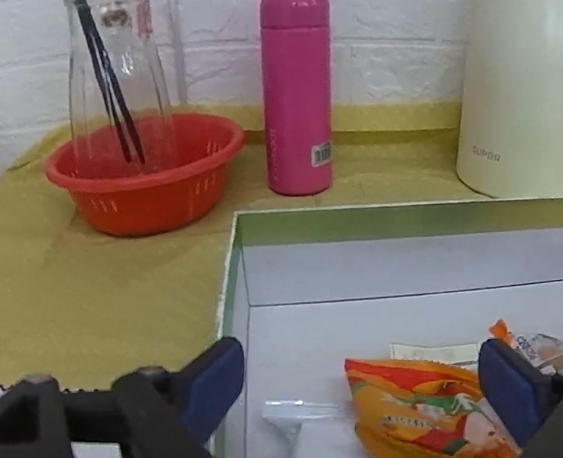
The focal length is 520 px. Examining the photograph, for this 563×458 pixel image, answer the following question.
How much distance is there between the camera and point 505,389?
11.3 centimetres

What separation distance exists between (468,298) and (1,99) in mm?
539

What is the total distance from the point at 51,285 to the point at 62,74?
27.3 cm

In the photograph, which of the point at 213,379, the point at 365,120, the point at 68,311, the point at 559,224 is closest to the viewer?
the point at 213,379

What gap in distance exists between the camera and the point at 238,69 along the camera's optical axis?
0.519 metres

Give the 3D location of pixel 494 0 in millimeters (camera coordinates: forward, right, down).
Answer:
(398, 181, -204)

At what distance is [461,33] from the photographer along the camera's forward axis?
1.607 feet

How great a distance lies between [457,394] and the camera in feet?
0.667

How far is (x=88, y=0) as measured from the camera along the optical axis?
0.350 metres

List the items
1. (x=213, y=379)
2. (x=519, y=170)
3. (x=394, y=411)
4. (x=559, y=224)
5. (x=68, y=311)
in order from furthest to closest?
1. (x=519, y=170)
2. (x=68, y=311)
3. (x=559, y=224)
4. (x=394, y=411)
5. (x=213, y=379)

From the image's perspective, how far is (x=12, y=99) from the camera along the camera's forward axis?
535mm

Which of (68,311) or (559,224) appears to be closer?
(559,224)

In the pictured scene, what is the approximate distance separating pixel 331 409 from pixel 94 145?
0.297 meters

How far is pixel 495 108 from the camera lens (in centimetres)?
42.9

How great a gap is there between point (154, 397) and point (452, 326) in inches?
9.67

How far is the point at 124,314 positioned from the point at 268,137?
218mm

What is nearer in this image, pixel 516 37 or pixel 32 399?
pixel 32 399

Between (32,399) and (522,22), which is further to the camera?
(522,22)

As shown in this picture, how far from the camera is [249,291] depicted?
324 millimetres

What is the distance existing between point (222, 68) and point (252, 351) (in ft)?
1.076

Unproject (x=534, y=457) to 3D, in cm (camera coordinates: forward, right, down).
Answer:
(6.4, 3.6, 3.4)

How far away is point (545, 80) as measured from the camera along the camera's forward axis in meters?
0.395

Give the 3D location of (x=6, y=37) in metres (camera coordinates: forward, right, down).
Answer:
(0.500, -0.320, -0.208)
